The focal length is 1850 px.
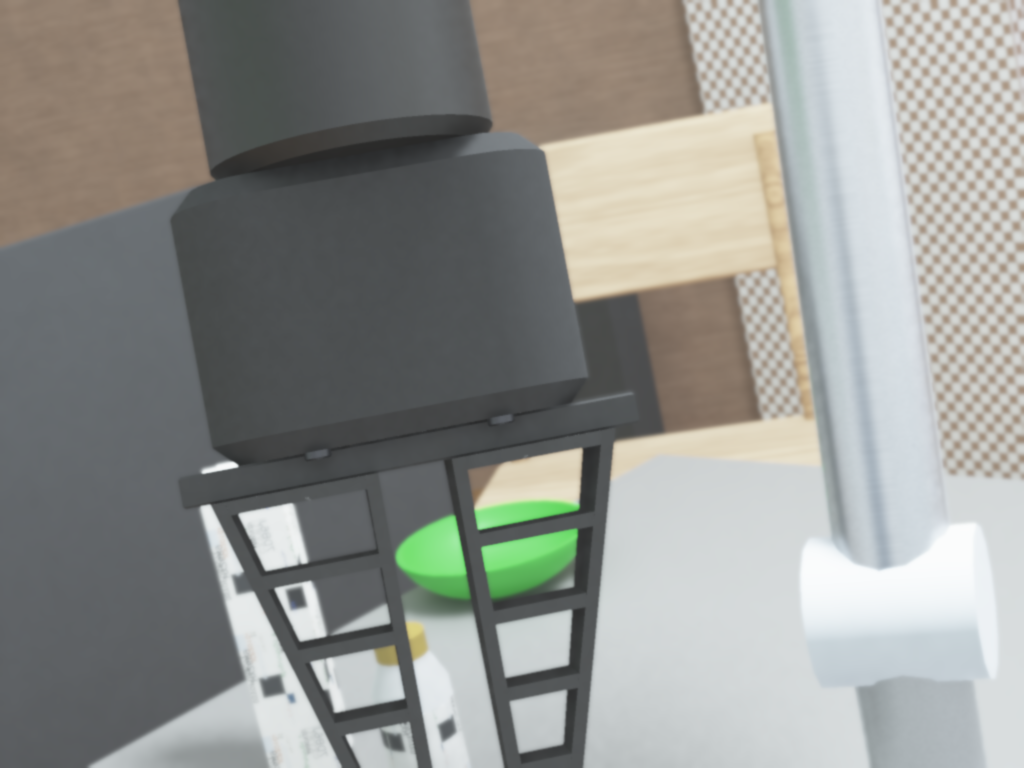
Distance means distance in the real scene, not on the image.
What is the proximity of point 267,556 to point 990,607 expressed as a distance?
448mm

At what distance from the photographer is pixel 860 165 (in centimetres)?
76.6

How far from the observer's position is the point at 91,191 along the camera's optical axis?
385.5 cm

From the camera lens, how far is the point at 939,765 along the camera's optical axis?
0.794 metres

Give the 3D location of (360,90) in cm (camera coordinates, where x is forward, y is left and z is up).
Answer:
(32.7, 2.7, 5.2)

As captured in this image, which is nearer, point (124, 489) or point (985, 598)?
point (985, 598)

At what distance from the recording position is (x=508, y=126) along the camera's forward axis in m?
3.642

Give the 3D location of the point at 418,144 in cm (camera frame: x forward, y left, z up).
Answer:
(34.2, 1.7, 4.4)

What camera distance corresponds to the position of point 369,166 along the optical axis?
338 mm

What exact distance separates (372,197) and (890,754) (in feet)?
1.762

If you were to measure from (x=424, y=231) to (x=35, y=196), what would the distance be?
3.697 meters

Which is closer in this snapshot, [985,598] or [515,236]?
[515,236]

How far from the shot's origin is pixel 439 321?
33.6 centimetres

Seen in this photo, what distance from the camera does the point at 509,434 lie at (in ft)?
1.126

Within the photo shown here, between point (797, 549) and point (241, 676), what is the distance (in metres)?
0.560

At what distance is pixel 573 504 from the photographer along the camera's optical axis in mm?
1393

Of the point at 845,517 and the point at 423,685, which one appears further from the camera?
the point at 423,685

